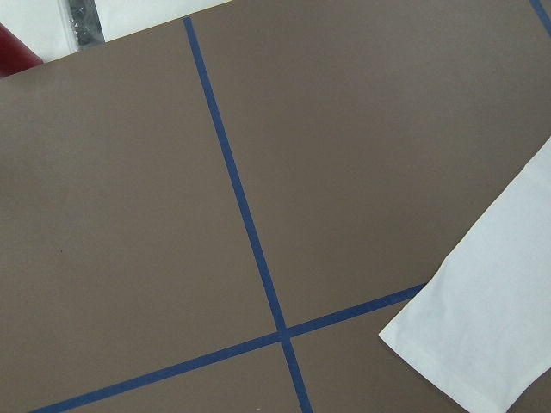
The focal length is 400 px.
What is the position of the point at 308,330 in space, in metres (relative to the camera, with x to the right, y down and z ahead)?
(0.033, 0.124, 0.407)

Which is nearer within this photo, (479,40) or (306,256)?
(306,256)

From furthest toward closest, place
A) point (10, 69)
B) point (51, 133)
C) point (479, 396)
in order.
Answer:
point (10, 69)
point (51, 133)
point (479, 396)

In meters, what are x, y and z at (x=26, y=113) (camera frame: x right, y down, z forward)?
(-0.304, -0.117, 0.486)

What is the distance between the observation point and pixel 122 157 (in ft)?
1.522

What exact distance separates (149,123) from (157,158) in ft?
0.151

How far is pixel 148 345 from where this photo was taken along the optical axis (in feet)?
1.363

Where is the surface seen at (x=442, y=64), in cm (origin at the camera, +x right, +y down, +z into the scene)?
(19.2, -16.5, 45.9)

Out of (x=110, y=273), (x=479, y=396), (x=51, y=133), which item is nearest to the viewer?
(x=479, y=396)

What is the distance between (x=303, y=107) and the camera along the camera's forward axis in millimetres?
461

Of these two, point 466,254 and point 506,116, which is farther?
point 506,116

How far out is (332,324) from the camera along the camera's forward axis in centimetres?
40.7

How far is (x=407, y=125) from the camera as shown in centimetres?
44.7

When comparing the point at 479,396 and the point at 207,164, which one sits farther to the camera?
the point at 207,164

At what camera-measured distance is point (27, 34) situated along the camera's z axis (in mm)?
623

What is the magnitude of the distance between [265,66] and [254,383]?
1.154 feet

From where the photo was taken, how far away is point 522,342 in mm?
389

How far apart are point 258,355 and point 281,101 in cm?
28.0

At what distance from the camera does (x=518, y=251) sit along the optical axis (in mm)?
408

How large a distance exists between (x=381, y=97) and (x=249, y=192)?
186 millimetres

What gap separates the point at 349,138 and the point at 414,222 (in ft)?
0.380

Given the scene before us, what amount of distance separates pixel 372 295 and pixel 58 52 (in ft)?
1.895

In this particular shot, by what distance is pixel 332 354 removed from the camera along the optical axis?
400 mm
